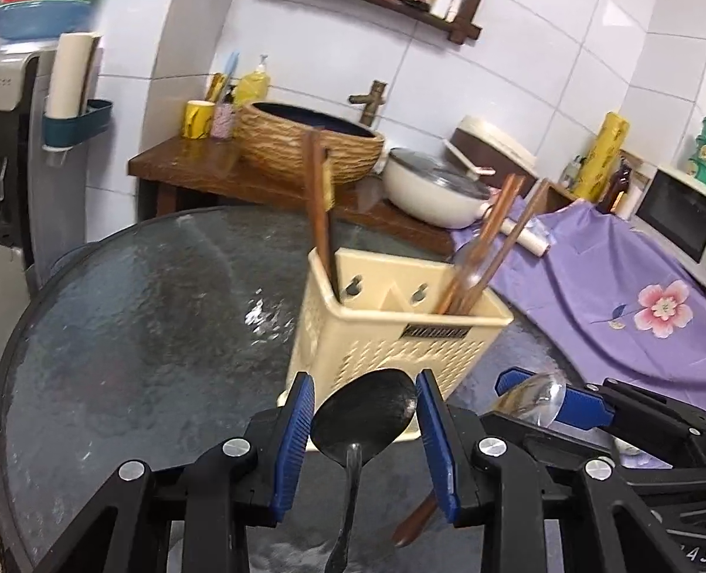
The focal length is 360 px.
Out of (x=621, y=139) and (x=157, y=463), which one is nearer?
(x=157, y=463)

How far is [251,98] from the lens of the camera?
3.169 ft

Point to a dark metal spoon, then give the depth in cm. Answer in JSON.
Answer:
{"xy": [361, 420], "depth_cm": 11.6}

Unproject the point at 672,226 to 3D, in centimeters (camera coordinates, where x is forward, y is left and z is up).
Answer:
(72.6, -92.9, 17.7)

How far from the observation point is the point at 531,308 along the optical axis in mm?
781

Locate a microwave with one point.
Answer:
[696,221]

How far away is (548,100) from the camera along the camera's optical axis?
1.051m

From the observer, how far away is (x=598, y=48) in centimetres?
90.7

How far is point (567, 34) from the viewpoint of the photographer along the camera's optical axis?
894 mm

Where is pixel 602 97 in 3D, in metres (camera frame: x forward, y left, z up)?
(1.020, -0.978, 0.753)

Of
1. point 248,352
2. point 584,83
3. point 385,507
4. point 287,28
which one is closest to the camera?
point 385,507

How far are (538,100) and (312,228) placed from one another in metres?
1.257

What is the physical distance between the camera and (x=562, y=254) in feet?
2.806

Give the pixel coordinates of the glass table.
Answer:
(144, 338)

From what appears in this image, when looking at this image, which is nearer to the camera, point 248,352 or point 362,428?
point 362,428

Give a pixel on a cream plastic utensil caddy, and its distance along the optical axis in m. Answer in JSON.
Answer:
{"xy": [396, 344], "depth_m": 0.224}

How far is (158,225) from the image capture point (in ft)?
1.630

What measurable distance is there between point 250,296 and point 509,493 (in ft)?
1.339

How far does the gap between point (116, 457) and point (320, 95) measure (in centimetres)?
112.6

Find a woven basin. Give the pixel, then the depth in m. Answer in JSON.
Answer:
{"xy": [274, 141], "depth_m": 0.729}

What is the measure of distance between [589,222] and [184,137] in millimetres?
1272

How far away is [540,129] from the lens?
111.3 cm

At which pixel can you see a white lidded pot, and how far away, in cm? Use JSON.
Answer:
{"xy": [437, 186], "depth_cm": 77.1}
